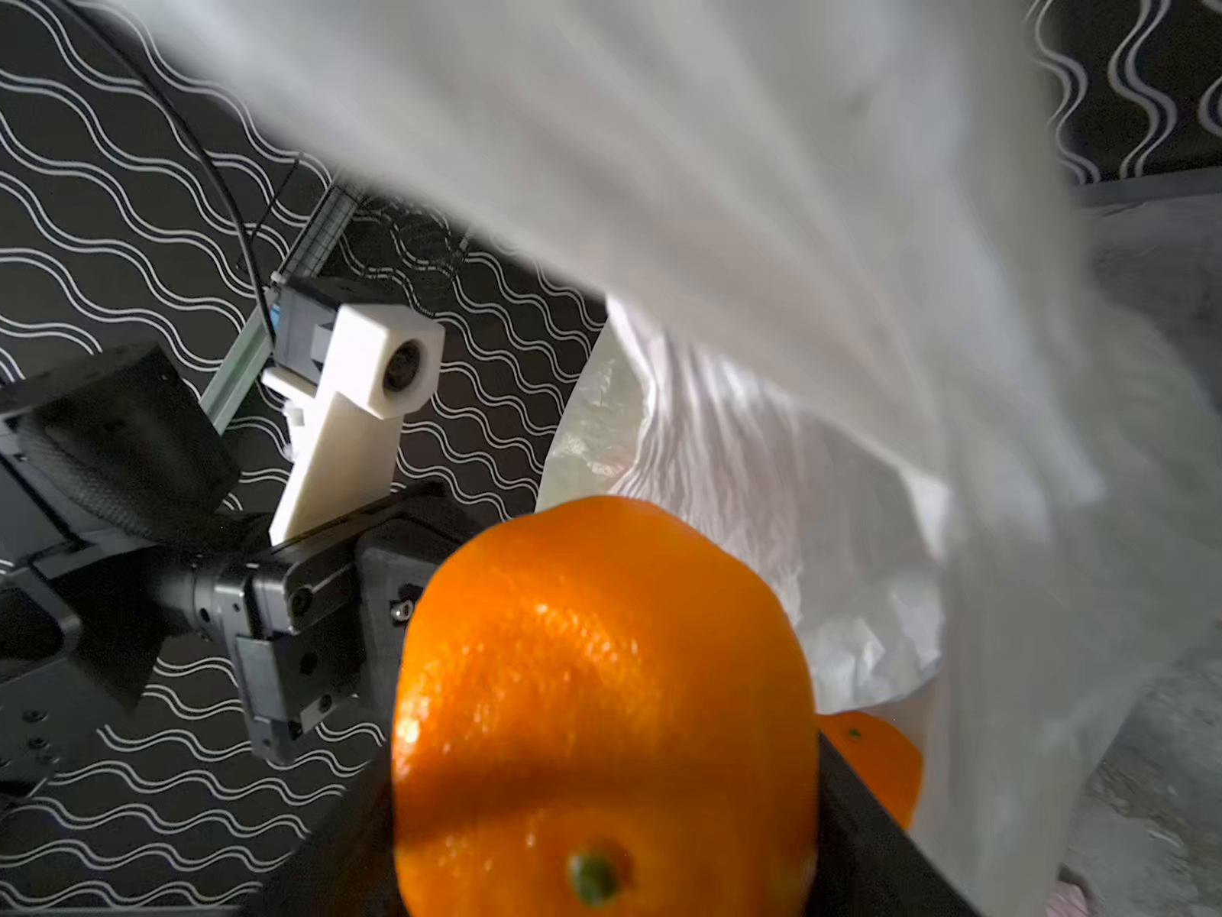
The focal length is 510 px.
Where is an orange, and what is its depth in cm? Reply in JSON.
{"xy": [606, 720], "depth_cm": 6.4}
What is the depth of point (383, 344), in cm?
16.1
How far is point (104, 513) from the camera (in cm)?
18.1
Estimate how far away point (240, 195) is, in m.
0.501
